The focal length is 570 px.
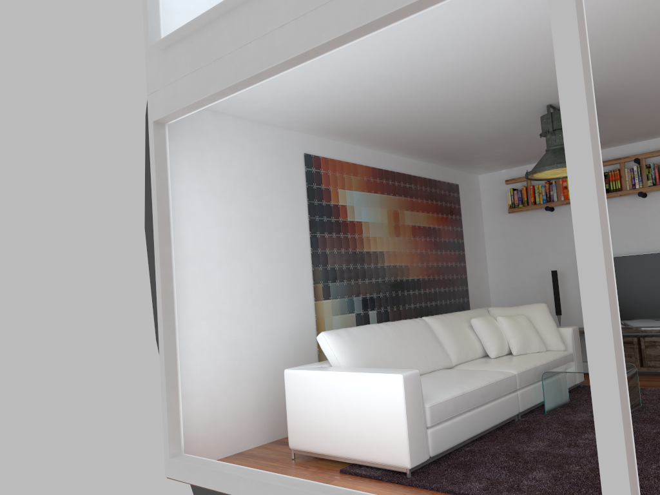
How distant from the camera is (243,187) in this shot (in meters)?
4.41

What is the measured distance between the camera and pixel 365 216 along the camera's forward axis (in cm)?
555

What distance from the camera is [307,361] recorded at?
186 inches

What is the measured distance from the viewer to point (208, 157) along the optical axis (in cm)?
419

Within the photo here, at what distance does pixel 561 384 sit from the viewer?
4.82 meters

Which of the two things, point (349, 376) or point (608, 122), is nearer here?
point (349, 376)

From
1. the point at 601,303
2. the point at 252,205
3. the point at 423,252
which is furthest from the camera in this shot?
the point at 423,252

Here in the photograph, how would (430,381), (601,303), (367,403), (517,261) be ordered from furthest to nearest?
(517,261) → (430,381) → (367,403) → (601,303)

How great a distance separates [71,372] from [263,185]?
2193 millimetres

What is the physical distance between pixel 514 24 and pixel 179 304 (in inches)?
106

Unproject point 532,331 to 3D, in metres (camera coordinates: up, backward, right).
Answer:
(-0.78, -5.29, 1.88)

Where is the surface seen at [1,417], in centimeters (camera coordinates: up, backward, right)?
(-121, -406, -233)

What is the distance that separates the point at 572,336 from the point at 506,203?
2.34 metres

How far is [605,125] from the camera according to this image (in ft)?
18.0

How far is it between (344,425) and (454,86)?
8.09 ft

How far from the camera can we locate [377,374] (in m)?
3.37

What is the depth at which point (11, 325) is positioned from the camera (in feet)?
14.3

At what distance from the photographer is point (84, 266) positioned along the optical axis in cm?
500

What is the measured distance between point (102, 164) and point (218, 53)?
2395mm

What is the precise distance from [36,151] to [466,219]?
4825mm

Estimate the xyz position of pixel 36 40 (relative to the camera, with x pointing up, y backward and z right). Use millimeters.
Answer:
(1691, -4663, -2395)

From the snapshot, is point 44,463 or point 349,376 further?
point 44,463

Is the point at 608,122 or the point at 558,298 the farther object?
the point at 558,298
